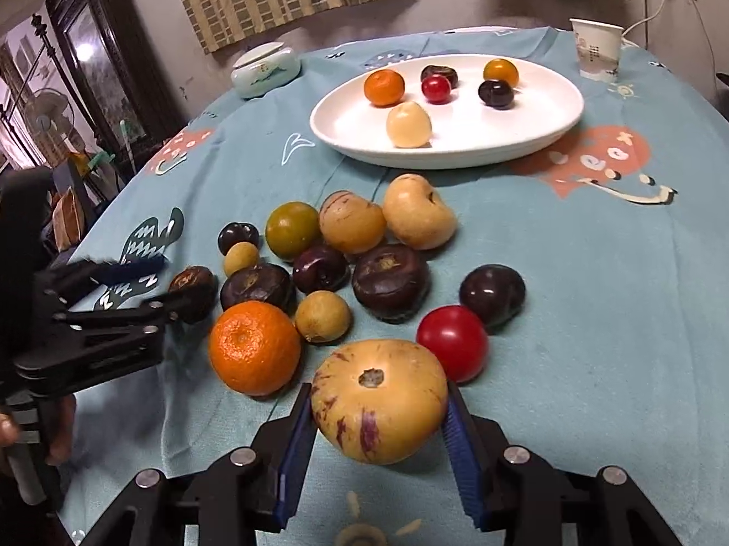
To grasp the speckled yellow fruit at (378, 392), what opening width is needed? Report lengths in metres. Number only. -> 0.043
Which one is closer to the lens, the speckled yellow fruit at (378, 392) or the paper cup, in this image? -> speckled yellow fruit
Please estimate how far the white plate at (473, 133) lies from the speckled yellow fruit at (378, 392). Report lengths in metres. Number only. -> 0.246
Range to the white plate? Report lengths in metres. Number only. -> 0.254
